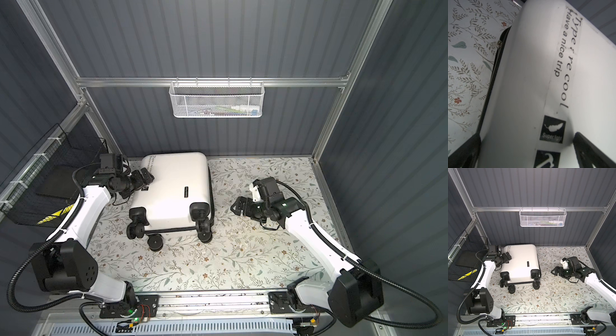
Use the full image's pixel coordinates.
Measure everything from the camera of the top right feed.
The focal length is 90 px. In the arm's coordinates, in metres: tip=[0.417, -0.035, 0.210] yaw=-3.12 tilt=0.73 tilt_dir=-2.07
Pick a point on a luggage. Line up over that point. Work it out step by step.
Luggage: at (581, 87)
Spot straight below the gripper: (526, 138)
Gap right in the picture ~ 0.058 m
Gap up in the picture ~ 0.048 m
Picture right, in the arm's axes = (cos(yaw), sin(yaw)) = (cos(-3.12), sin(-3.12)) = (-1.000, -0.022)
Picture up, in the arm's axes = (-sin(yaw), cos(yaw)) = (0.022, -1.000)
Move = gap right * picture right + gap up * picture up = 0.058 * (-1.000, -0.022) + 0.048 * (0.022, -1.000) = (-0.057, -0.049) m
New position = tip + move = (0.417, -0.035) + (-0.057, -0.049) = (0.360, -0.084) m
Distance to move = sqrt((-0.057)**2 + (-0.049)**2) = 0.075 m
Lined up before moving (within 0.02 m)? 0.075 >= 0.02, so no
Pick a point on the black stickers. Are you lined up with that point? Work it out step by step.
Black stickers: at (552, 129)
Spot straight below the gripper: (526, 138)
Gap right in the picture ~ 0.020 m
Gap up in the picture ~ 0.010 m
Picture right, in the arm's axes = (cos(yaw), sin(yaw)) = (cos(-3.12), sin(-3.12)) = (-1.000, -0.022)
Picture up, in the arm's axes = (-sin(yaw), cos(yaw)) = (0.022, -1.000)
Move = gap right * picture right + gap up * picture up = 0.020 * (-1.000, -0.022) + 0.010 * (0.022, -1.000) = (-0.020, -0.010) m
New position = tip + move = (0.417, -0.035) + (-0.020, -0.010) = (0.397, -0.045) m
Distance to move = sqrt((-0.020)**2 + (-0.010)**2) = 0.022 m
Lined up (within 0.02 m)? 0.022 >= 0.02, so no
